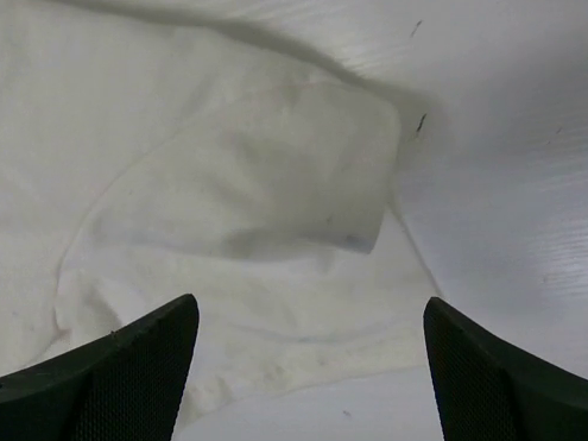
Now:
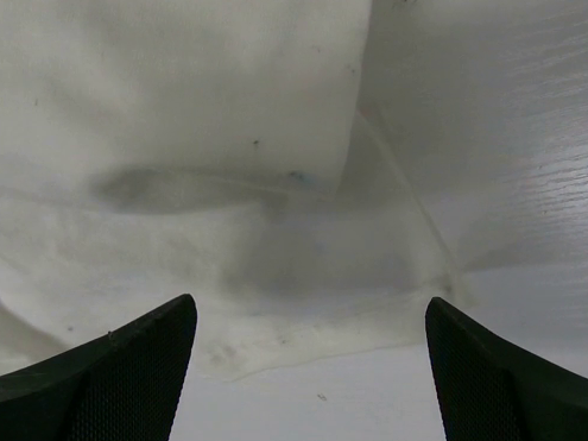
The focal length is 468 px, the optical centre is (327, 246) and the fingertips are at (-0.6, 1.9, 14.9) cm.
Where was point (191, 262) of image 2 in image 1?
[261, 298]
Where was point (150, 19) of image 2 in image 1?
[271, 147]
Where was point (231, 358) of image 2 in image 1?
[279, 376]
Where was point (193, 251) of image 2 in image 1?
[263, 290]
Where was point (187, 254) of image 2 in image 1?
[259, 293]
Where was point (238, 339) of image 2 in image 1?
[287, 361]
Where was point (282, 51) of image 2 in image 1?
[342, 167]
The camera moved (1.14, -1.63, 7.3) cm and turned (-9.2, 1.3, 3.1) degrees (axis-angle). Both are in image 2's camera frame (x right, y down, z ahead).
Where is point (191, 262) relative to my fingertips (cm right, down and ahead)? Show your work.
Match in image 1: (261, 298)
Lens distortion: small
Corrected for the turn = (261, 298) rotated by (9.2, -1.3, -3.1) degrees = (251, 226)
Disparity in x = 251 - 191 = 60 px
Pixels from centre = 251 - 327 = -76 px
Depth = (focal length * move right - pixels from centre * move ahead) / disparity = (468 * 1.14 - (-76) * 7.3) / 60 = (533.52 - (-554.8)) / 60 = 1088.32 / 60 = 18.1 cm
Right of the camera = (x - centre x) * depth / focal length = (191 - 327) * 18.1 / 468 = -5.3 cm
Down from the camera = (y - centre y) * depth / focal length = (262 - 246) * 18.1 / 468 = 0.6 cm
From the fingertips = (right, down, depth) - fingertips = (-5.3, 0.6, 18.1) - (-0.6, 1.9, 14.9) = (-4.7, -1.3, 3.2) cm
Would closing now pinch that exact spot? no
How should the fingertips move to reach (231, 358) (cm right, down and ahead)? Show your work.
Match in image 1: (279, 376)
Lens distortion: small
Corrected for the turn = (279, 376) rotated by (9.2, -1.3, -3.1) degrees = (275, 301)
Disparity in y = 301 - 358 = -57 px
Pixels from centre = 301 - 246 = 55 px
Depth = (focal length * move down - pixels from centre * move ahead) / disparity = (468 * (-1.63) - 55 * 7.3) / (-57) = (-762.84 - 401.5) / (-57) = -1164.34 / (-57) = 20.4 cm
Right of the camera = (x - centre x) * depth / focal length = (231 - 327) * 20.4 / 468 = -4.2 cm
Down from the camera = (y - centre y) * depth / focal length = (358 - 246) * 20.4 / 468 = 4.9 cm
From the fingertips = (right, down, depth) - fingertips = (-4.2, 4.9, 20.4) - (-0.6, 1.9, 14.9) = (-3.6, 3.0, 5.5) cm
Would closing now pinch that exact spot? no
